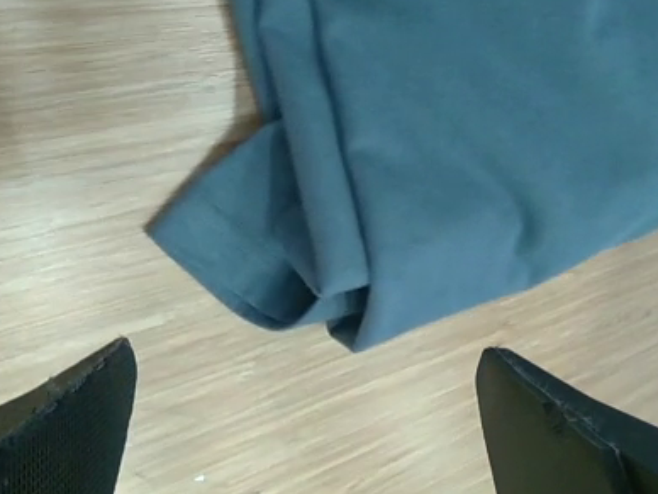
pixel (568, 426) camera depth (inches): 3.7
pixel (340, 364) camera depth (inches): 11.5
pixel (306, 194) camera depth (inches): 8.3
